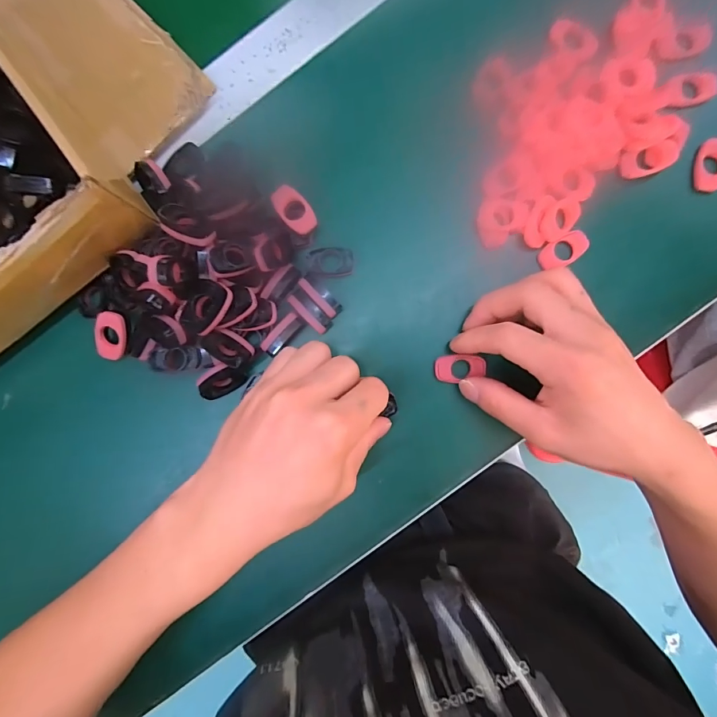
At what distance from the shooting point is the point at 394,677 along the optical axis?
9.88 inches

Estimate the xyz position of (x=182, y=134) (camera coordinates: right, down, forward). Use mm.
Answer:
(-120, -153, 269)

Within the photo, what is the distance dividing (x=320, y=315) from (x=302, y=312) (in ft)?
0.040

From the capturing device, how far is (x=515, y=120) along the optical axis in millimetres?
262

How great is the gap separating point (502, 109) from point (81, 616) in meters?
0.386

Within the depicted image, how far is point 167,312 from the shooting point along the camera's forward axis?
0.249 metres

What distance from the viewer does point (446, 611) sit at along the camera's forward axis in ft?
0.900

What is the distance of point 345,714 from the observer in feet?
0.800

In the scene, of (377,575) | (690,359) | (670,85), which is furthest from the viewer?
(690,359)

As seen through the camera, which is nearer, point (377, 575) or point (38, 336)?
point (38, 336)

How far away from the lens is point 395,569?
1.116 feet

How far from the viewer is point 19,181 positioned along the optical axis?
257 mm

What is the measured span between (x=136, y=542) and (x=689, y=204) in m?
0.396

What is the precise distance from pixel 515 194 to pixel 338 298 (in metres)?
0.135

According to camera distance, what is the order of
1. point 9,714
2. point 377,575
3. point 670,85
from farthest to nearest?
point 377,575, point 670,85, point 9,714

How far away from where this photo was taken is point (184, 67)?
27.0cm

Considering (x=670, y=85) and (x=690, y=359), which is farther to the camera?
(x=690, y=359)

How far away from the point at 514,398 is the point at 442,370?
50 millimetres

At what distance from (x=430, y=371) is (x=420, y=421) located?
0.036 m

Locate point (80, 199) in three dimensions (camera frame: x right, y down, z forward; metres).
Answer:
(-0.145, -0.082, 0.206)

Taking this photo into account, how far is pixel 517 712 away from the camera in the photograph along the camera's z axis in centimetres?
21.6

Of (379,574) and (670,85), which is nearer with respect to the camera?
(670,85)

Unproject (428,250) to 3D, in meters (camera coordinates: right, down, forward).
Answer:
(0.048, -0.074, 0.272)
